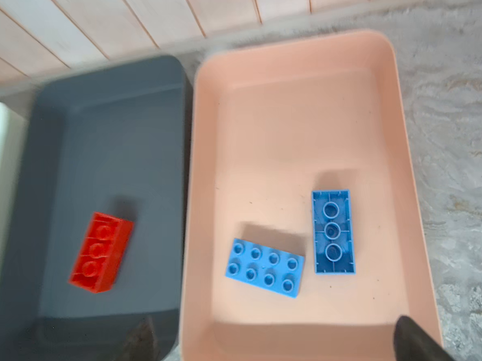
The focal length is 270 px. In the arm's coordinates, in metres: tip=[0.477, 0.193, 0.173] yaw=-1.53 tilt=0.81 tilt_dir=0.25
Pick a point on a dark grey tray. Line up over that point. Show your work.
Dark grey tray: pixel (106, 151)
Spot straight below the gripper: (307, 296)
Error right in the image: about -0.223 m
Error up in the image: about 0.145 m
Image right, in the arm's axes = (cos(yaw), sin(yaw)) = (cos(-1.53), sin(-1.53)) = (0.041, -0.999)
Image up, in the arm's axes = (-sin(yaw), cos(yaw)) = (0.999, 0.041)
Move = error right * image right + error up * image up = -0.223 * (0.041, -0.999) + 0.145 * (0.999, 0.041) = (0.136, 0.229) m
Goal = tip + move = (0.477, 0.193) + (0.136, 0.229) = (0.613, 0.422) m
Distance to move = sqrt(0.136^2 + 0.229^2) = 0.266 m
Lined up already (within 0.02 m)? 0.266 >= 0.02, so no
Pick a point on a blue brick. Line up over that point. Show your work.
Blue brick: pixel (331, 205)
Spot straight below the gripper: (307, 296)
Error right in the image: about 0.025 m
Error up in the image: about 0.069 m
Image right, in the arm's axes = (cos(yaw), sin(yaw)) = (cos(-1.53), sin(-1.53)) = (0.041, -0.999)
Image up, in the arm's axes = (-sin(yaw), cos(yaw)) = (0.999, 0.041)
Move = error right * image right + error up * image up = 0.025 * (0.041, -0.999) + 0.069 * (0.999, 0.041) = (0.070, -0.022) m
Goal = tip + move = (0.477, 0.193) + (0.070, -0.022) = (0.547, 0.171) m
Distance to move = sqrt(0.070^2 + (-0.022)^2) = 0.073 m
Lined up already (within 0.02 m)? 0.073 >= 0.02, so no
